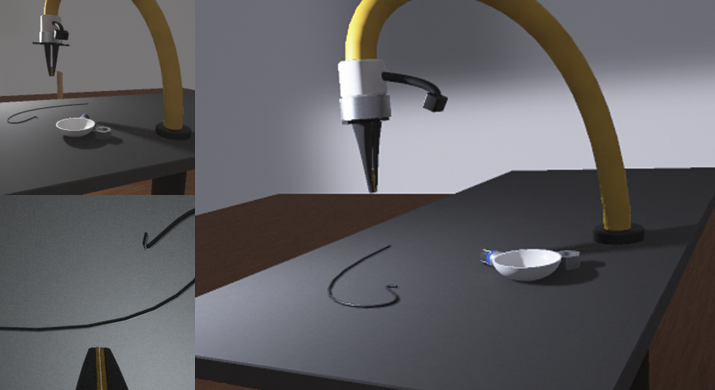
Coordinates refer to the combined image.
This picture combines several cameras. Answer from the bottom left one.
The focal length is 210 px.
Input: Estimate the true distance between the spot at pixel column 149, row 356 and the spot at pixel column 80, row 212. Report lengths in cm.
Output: Roughly 24.6 centimetres.
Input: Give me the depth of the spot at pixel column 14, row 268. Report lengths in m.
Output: Estimated at 0.261 metres.
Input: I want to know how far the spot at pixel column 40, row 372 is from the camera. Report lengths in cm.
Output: 34.2 centimetres.
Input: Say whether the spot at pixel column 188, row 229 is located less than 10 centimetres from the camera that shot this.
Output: No
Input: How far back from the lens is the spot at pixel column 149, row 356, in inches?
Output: 13.4 inches.
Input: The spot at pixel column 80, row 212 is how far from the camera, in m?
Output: The depth is 0.238 metres.
